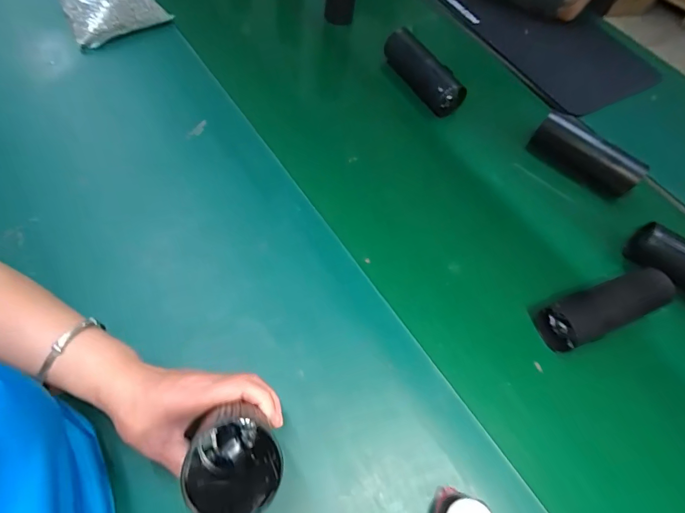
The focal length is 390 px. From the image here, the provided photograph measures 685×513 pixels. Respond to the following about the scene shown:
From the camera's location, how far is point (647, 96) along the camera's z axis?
76.4 centimetres

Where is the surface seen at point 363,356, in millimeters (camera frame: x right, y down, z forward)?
(22, 107, 417)

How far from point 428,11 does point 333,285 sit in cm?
86.8

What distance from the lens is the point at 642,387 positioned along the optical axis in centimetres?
59.1

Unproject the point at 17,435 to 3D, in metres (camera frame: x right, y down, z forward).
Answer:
(-0.179, 0.099, 0.214)

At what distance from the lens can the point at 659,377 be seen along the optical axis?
57.9cm

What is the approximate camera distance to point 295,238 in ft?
1.533

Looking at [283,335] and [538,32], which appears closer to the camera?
[283,335]

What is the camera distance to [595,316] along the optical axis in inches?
17.39

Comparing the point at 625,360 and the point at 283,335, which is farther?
the point at 625,360

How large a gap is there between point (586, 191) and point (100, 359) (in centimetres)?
66.8

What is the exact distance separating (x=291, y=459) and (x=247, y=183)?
0.340 metres

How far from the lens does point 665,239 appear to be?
1.654 ft

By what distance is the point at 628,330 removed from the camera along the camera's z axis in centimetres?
59.3

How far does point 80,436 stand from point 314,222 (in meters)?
0.307

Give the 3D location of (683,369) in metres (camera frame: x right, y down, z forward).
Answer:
(0.491, 0.163, 0.558)

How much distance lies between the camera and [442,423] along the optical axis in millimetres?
394

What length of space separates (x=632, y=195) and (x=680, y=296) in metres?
0.155

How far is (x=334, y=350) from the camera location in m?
0.414

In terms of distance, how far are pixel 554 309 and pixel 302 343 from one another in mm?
290

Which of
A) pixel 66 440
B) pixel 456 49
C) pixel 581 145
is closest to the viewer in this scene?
pixel 66 440

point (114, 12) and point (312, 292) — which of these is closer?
point (312, 292)

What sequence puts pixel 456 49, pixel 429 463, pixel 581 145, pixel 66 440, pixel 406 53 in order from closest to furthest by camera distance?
pixel 66 440, pixel 429 463, pixel 581 145, pixel 406 53, pixel 456 49
